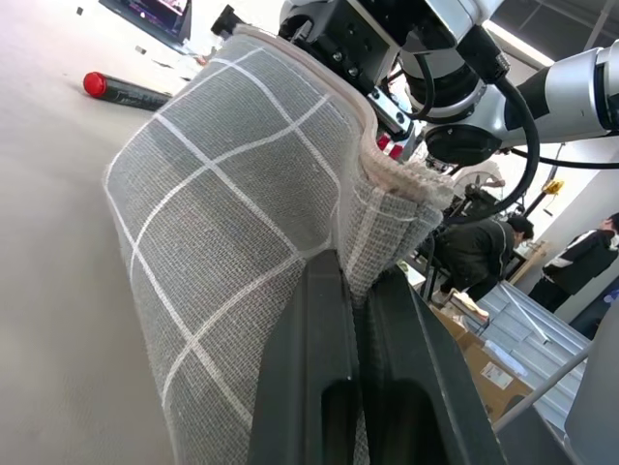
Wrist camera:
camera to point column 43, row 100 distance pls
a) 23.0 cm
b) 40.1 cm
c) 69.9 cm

a)

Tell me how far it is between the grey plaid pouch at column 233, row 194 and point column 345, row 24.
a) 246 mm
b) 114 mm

b)

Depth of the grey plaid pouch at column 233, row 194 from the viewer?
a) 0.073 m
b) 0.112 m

b)

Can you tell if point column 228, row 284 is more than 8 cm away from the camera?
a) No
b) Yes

b)

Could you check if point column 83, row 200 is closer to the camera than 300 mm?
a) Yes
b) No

a)

